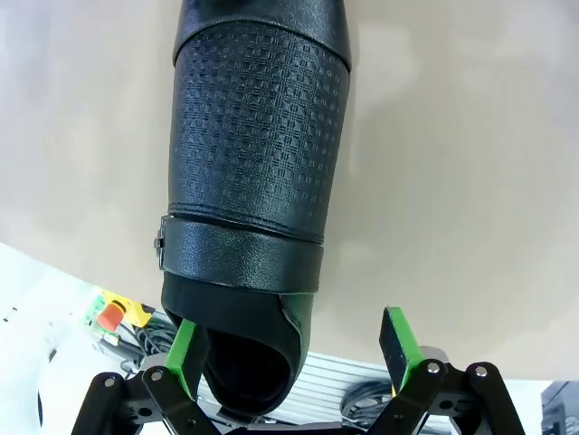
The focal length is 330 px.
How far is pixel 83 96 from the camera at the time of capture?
7.45 inches

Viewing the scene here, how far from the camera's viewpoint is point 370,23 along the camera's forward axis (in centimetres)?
13.2

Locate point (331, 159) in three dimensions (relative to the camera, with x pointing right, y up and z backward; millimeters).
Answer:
(18, 26, -133)

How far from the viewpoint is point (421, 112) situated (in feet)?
0.493

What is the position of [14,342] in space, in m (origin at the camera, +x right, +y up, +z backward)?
(-0.451, -0.195, -0.380)

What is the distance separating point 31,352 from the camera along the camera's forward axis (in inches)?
15.38

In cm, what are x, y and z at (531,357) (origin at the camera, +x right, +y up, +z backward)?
(22.4, -12.3, -22.7)

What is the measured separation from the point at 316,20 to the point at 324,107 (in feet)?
0.113

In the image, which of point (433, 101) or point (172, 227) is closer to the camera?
point (172, 227)

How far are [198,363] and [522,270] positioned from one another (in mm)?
206

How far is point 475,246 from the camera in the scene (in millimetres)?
184

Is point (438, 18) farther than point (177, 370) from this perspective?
Yes

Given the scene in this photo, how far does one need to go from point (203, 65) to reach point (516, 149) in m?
0.160

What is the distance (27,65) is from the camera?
183 mm

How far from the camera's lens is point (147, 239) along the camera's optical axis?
251 millimetres

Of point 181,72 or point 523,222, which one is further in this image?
point 523,222

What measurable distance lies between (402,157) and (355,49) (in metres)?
0.061

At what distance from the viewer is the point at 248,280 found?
0.374ft

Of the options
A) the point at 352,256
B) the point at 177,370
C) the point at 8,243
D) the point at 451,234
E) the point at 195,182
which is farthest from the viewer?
the point at 8,243

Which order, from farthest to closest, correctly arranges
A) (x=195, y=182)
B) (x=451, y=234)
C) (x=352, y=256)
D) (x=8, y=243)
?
1. (x=8, y=243)
2. (x=352, y=256)
3. (x=451, y=234)
4. (x=195, y=182)

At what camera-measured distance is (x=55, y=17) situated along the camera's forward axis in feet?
0.514

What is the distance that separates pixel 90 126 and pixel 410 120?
21.2 centimetres

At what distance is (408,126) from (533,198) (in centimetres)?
9.0
